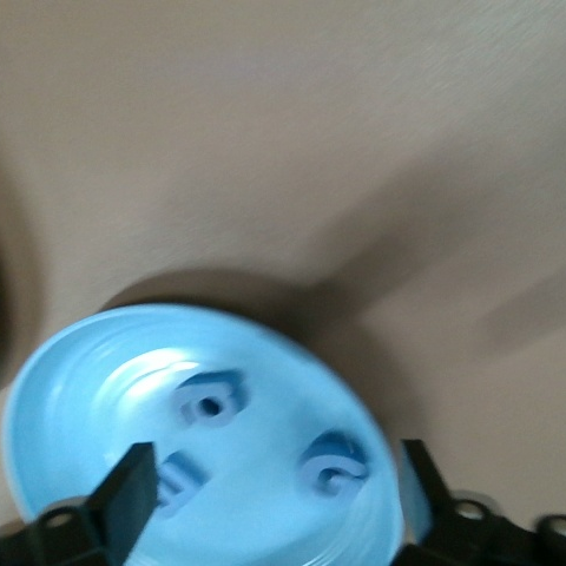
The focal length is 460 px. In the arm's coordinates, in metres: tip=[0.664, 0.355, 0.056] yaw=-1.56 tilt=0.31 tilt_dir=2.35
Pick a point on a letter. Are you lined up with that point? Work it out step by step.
Letter: pixel (331, 461)
Where the gripper would land: (304, 395)
Gap right in the image ≈ 0.015 m
Gap up in the image ≈ -0.025 m
Image right, in the arm's axes = (cos(yaw), sin(yaw)) = (cos(-1.56), sin(-1.56)) = (0.011, -1.000)
Image up, in the arm's axes = (-sin(yaw), cos(yaw)) = (1.000, 0.011)
Move = gap right * image right + gap up * image up = 0.015 * (0.011, -1.000) + (-0.025) * (1.000, 0.011) = (-0.025, -0.015) m
Target = tip + move = (0.664, 0.355) + (-0.025, -0.015) = (0.639, 0.340) m
Distance to move = sqrt((-0.025)^2 + (-0.015)^2) = 0.029 m
Lined up (within 0.02 m)? 0.029 >= 0.02, so no
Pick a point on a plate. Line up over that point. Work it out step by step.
Plate: pixel (85, 389)
Where the gripper would land: (304, 395)
Gap right in the image ≈ -0.102 m
Gap up in the image ≈ -0.004 m
Image right, in the arm's axes = (cos(yaw), sin(yaw)) = (cos(-1.56), sin(-1.56)) = (0.011, -1.000)
Image up, in the arm's axes = (-sin(yaw), cos(yaw)) = (1.000, 0.011)
Move = gap right * image right + gap up * image up = -0.102 * (0.011, -1.000) + (-0.004) * (1.000, 0.011) = (-0.005, 0.102) m
Target = tip + move = (0.664, 0.355) + (-0.005, 0.102) = (0.659, 0.457) m
Distance to move = sqrt((-0.005)^2 + 0.102^2) = 0.102 m
Lined up already (within 0.02 m)? 0.102 >= 0.02, so no
